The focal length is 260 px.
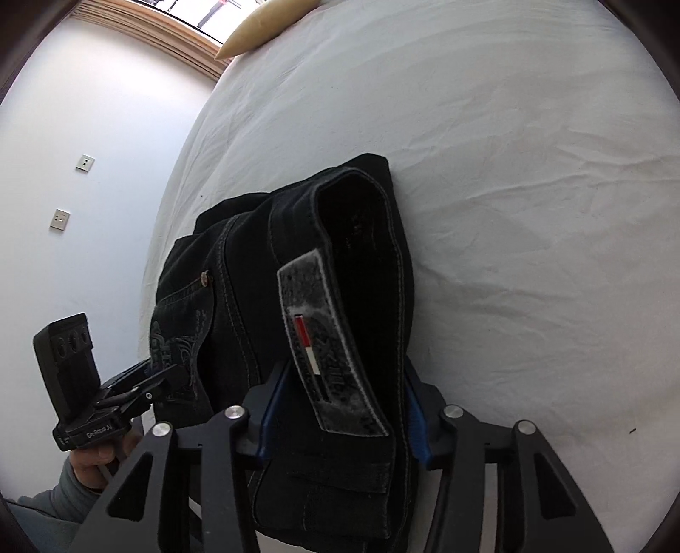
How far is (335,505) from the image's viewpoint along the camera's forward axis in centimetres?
10.2

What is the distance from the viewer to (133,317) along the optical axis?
0.963m

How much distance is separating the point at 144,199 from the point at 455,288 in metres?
1.594

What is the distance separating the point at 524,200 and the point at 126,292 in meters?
1.406

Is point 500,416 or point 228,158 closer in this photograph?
point 500,416

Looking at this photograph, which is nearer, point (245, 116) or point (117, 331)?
point (245, 116)

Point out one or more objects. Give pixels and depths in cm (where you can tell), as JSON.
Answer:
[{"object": "jeans", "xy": [340, 255]}, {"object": "white wall", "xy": [113, 191]}, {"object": "grey label", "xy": [322, 340], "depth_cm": 10.5}, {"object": "cream pillow", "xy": [264, 25]}]

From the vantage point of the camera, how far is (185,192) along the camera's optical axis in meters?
0.381

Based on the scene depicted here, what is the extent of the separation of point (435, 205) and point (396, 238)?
0.118 ft

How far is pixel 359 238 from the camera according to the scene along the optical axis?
0.399 feet

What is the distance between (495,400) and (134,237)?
1.505 m

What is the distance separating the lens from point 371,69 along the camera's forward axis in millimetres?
196

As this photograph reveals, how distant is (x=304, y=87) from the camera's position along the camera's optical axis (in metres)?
0.258

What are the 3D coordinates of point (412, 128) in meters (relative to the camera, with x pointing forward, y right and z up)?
(0.151, 0.050, 0.114)

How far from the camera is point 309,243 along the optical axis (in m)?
0.102

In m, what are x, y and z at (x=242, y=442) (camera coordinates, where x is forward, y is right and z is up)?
(0.068, -0.031, -0.046)

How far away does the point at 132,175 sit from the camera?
1.022m

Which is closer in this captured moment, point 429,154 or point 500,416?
point 500,416
